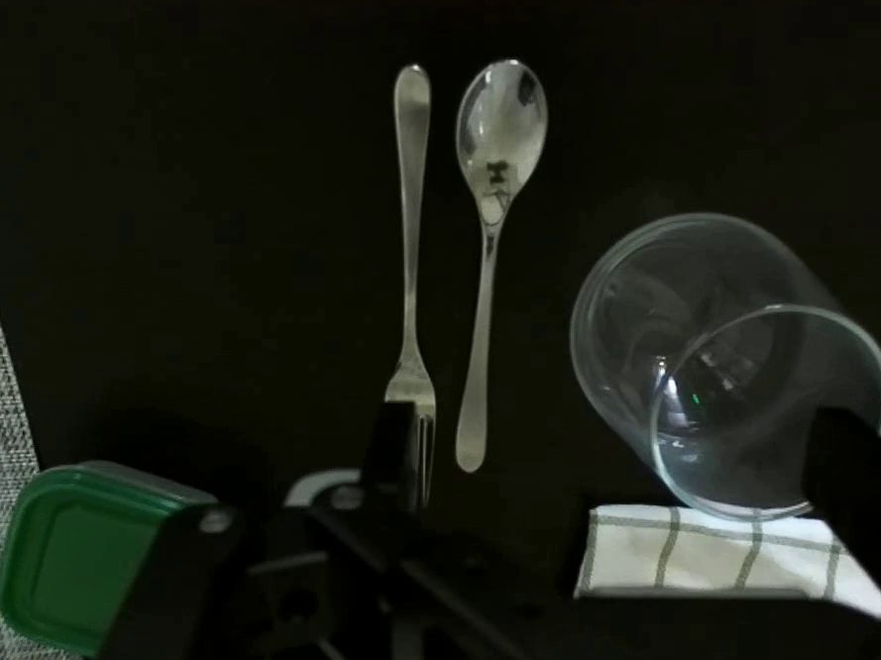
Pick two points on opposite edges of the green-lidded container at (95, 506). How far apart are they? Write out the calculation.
True size: about 8.9 cm
Opposite edges: (14, 628), (138, 471)
Apparent size = sqrt((138 - 14)^2 + (628 - 471)^2) = 200 px
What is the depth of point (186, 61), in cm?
26.3
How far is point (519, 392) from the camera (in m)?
0.320
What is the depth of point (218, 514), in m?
0.107
